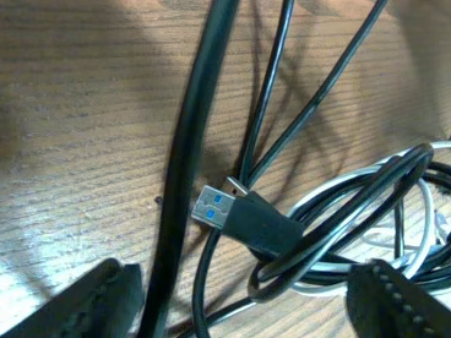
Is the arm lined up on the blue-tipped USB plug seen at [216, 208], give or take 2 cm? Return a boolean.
true
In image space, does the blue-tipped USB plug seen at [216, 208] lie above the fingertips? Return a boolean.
true
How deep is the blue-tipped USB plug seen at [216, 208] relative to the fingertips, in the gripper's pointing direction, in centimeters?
3.0 cm
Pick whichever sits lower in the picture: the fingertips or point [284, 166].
the fingertips
